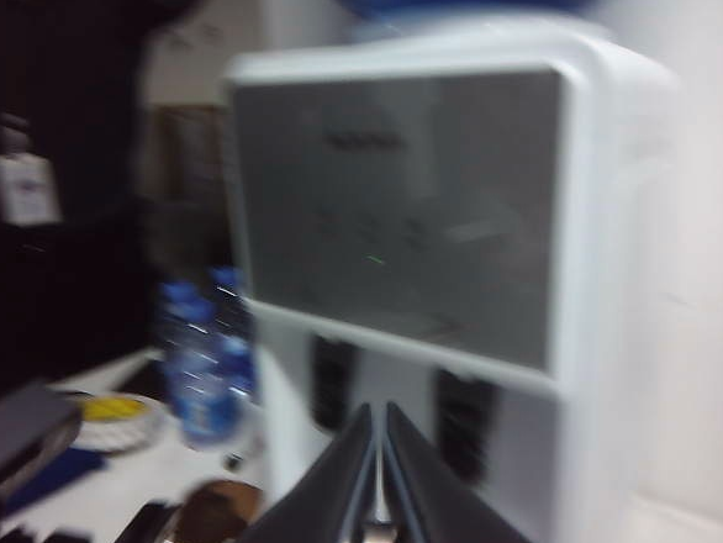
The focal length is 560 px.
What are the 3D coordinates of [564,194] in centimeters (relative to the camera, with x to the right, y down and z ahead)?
(9.8, -3.7, 26.9)

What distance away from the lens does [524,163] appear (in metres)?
0.273

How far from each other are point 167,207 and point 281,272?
1767 mm

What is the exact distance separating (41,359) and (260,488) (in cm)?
71.7

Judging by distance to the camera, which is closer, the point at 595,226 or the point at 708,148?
the point at 595,226

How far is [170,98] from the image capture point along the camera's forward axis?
2584 millimetres

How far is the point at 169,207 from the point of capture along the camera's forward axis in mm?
2017

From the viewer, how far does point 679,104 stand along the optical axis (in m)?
0.444

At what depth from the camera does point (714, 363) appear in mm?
482

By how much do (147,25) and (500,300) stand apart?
2.942ft

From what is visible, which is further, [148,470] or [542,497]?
[148,470]

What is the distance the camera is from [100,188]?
1.036 m

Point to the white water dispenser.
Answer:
[399,212]

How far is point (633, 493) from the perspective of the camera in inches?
21.32

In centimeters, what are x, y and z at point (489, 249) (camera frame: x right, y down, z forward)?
(6.8, -1.1, 29.7)

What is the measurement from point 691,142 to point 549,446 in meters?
0.286

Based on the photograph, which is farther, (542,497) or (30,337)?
(30,337)

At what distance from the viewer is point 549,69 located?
257 millimetres
